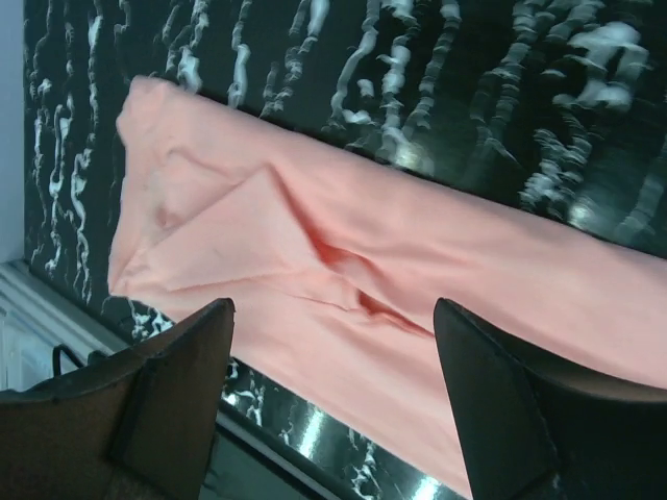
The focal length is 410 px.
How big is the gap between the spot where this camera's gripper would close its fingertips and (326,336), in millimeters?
192

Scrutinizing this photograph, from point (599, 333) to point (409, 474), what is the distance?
0.190 metres

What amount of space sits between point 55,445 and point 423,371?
0.278 m

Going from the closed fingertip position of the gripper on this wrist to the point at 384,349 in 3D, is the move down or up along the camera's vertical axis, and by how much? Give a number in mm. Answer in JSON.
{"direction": "down", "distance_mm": 54}

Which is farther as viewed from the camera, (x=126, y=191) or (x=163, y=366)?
(x=126, y=191)

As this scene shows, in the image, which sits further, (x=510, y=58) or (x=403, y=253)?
(x=403, y=253)

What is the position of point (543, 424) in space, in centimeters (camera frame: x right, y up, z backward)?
(3.6, -3.0, -7.1)

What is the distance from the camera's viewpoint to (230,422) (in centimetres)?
42.7

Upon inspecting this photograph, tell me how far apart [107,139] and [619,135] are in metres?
0.430

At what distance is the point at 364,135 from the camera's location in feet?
0.941

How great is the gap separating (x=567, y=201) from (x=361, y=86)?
0.498ft

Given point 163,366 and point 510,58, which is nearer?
point 163,366

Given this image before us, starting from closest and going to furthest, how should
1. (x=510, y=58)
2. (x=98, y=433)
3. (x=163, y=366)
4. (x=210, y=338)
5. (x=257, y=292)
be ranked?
(x=98, y=433), (x=163, y=366), (x=210, y=338), (x=510, y=58), (x=257, y=292)

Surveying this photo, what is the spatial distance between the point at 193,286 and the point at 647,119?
0.357m

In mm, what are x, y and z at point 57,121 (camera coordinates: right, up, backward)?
(-302, 144, -435)

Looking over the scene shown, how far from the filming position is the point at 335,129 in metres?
0.296

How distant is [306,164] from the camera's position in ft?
0.933

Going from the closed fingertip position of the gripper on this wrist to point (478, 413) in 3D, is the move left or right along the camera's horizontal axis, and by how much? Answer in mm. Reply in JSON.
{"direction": "right", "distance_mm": 37}

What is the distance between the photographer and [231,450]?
425mm

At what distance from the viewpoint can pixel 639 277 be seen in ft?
0.753

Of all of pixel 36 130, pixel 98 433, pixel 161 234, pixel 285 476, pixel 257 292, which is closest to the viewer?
pixel 98 433

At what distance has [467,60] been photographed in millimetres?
247

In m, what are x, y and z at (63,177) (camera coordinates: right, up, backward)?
(-0.308, 0.086, -0.453)

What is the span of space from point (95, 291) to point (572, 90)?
50.2cm

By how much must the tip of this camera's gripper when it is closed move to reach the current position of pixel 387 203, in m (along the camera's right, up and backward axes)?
(0.036, 0.055, -0.136)

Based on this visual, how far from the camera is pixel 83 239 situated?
1.513 ft

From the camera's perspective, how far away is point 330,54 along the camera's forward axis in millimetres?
284
